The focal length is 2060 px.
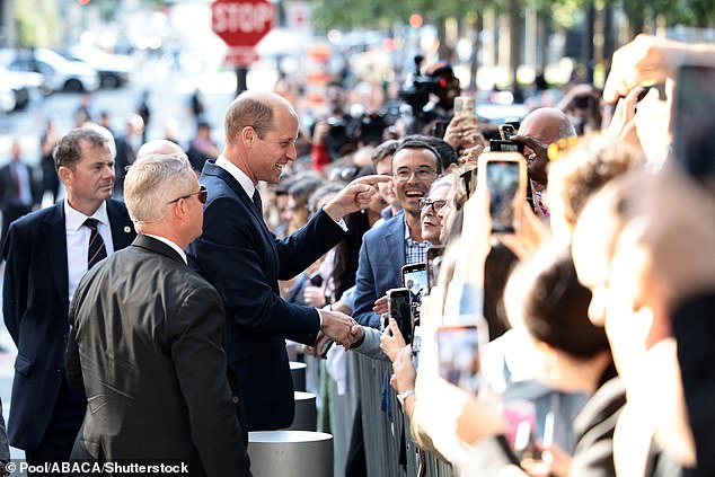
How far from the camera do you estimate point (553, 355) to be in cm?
434

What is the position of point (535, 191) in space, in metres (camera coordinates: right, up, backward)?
(0.72, 0.19, -8.33)

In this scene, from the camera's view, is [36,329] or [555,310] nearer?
[555,310]

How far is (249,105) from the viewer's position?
30.6 ft

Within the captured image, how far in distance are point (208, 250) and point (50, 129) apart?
27775mm

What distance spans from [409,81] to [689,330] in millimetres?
12031

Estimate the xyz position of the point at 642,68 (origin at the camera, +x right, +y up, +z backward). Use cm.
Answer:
(67, 40, -488)

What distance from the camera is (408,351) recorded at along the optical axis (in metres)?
6.25

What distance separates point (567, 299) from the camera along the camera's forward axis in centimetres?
433

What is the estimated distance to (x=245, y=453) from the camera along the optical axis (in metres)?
7.34

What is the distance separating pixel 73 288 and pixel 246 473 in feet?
9.65

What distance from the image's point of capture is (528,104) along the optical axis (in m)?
36.8

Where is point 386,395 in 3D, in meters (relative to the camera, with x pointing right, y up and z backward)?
(0.13, -0.70, -9.18)

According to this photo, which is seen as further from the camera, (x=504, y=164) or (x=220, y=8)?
(x=220, y=8)

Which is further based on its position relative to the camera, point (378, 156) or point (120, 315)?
point (378, 156)

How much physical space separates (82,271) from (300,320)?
1750 millimetres

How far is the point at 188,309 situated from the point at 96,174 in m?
3.47

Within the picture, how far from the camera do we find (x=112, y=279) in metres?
7.44

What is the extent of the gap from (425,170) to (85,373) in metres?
3.29

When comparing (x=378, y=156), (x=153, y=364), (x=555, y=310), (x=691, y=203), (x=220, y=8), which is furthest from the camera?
(x=220, y=8)

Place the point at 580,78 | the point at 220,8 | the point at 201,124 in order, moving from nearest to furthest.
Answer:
the point at 220,8 → the point at 201,124 → the point at 580,78

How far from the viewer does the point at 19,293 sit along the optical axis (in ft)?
33.3

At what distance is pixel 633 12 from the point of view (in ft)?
130
